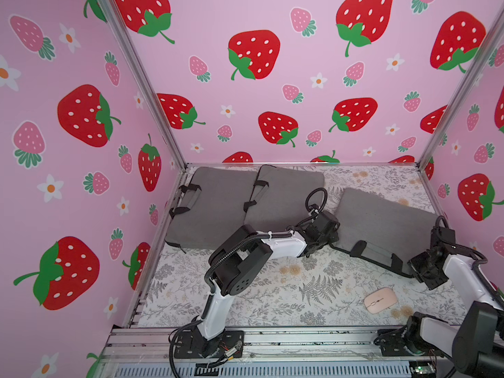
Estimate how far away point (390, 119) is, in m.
1.095
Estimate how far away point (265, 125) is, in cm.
111.1
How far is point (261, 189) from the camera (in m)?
1.069
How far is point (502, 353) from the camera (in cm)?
42.3
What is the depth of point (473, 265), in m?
0.554
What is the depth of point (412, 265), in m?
0.792
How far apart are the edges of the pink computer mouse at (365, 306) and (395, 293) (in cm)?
11.7
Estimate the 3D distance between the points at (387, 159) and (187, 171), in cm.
99.2
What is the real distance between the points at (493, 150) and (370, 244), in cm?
50.9
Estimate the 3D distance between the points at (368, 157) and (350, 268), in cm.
58.4
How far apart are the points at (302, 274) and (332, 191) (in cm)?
40.4
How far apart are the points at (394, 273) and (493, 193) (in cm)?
42.1
